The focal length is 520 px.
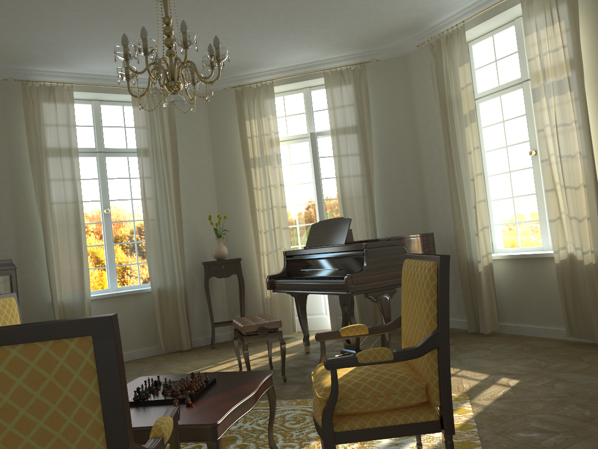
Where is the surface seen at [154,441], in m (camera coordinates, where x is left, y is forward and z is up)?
(0.40, 1.44, -0.60)

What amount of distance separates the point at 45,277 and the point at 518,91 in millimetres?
5797

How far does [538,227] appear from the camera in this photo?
5618 mm

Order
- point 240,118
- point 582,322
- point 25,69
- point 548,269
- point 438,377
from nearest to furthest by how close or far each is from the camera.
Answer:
point 438,377
point 582,322
point 548,269
point 25,69
point 240,118

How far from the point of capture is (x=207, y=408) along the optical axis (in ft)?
7.92

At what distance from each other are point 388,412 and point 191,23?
448cm

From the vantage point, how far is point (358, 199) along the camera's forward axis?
6.66 m

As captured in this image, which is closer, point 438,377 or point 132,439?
point 132,439

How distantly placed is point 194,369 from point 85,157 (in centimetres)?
316

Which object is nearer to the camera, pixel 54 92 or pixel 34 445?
pixel 34 445

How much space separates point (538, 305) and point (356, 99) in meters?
3.29

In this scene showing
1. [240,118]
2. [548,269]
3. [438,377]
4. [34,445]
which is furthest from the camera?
[240,118]

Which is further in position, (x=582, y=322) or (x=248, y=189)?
(x=248, y=189)

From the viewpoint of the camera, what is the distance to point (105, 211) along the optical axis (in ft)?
22.0

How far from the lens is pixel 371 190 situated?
6548 millimetres

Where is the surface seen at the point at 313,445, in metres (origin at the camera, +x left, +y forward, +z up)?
(-0.09, 3.09, -1.32)

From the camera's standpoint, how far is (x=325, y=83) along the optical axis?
22.2 feet

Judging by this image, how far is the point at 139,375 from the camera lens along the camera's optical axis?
219 inches

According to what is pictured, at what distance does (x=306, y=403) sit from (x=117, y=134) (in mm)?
4700

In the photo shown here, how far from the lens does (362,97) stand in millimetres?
6609

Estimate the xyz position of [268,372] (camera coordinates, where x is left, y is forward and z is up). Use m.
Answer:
(0.18, 2.98, -0.85)

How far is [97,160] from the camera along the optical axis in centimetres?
679

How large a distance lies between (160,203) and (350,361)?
498 centimetres
